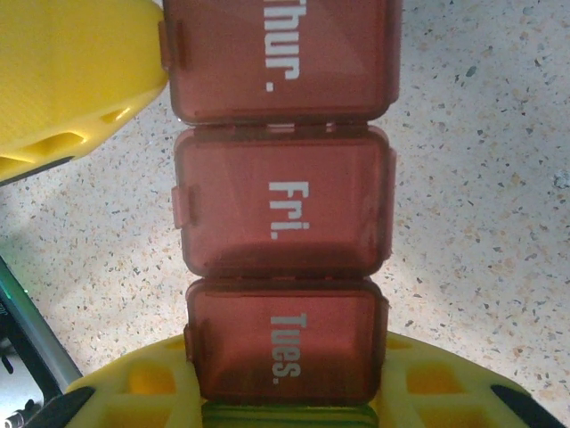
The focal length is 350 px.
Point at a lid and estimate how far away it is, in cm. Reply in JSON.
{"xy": [273, 61], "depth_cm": 5.8}
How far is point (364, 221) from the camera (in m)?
0.063
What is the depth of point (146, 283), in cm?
22.5
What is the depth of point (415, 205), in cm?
17.2
